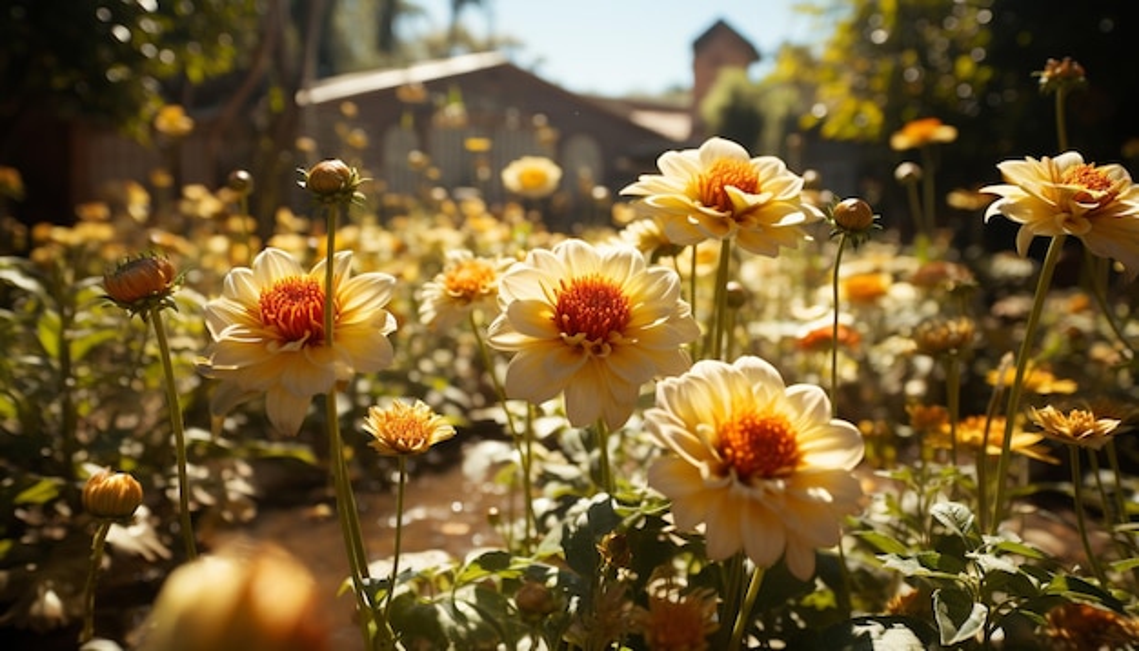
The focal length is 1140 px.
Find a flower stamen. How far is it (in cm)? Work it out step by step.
Location: (592, 313)
Opposite edges: (564, 282), (612, 348)
Size in the image = √((612 − 564)² + (348 − 282)²) = 82 px
True size ≈ 3.9 cm
Depth = focal length × true size ÷ size in the image = 1140 × 3.9 ÷ 82 = 54.2 cm
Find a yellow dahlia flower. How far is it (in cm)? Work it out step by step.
Location: (754, 462)
Opposite edges: (663, 380), (839, 539)
Size in the image = √((839 − 663)² + (539 − 380)²) = 237 px
True size ≈ 10.0 cm
Depth = focal length × true size ÷ size in the image = 1140 × 10.0 ÷ 237 = 48.1 cm
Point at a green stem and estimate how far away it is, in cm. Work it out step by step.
Location: (1021, 373)
Opposite edges: (992, 526), (1058, 235)
Size in the image = √((1058 − 992)² + (526 − 235)²) = 298 px
True size ≈ 15.6 cm
Depth = focal length × true size ÷ size in the image = 1140 × 15.6 ÷ 298 = 59.7 cm
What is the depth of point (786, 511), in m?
0.473
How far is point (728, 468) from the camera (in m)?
0.484
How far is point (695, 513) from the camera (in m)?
0.479
